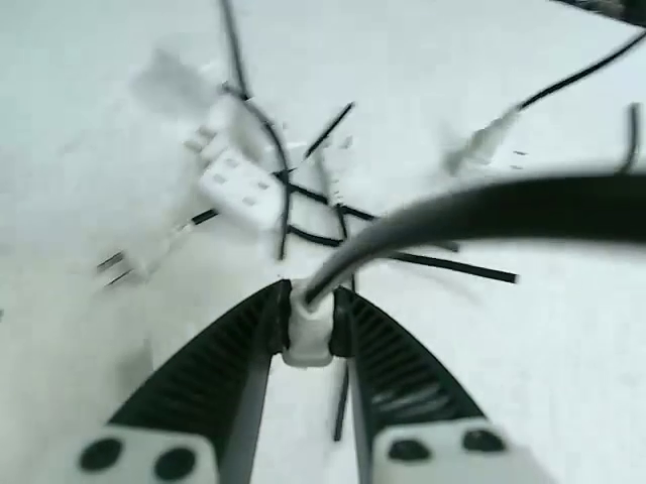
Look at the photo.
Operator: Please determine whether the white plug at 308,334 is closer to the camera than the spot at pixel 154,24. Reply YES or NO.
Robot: YES
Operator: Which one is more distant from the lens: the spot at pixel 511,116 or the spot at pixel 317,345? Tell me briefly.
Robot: The spot at pixel 511,116, by depth.
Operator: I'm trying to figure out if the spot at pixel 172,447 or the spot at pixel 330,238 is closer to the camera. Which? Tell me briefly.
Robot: The spot at pixel 172,447, it seems.
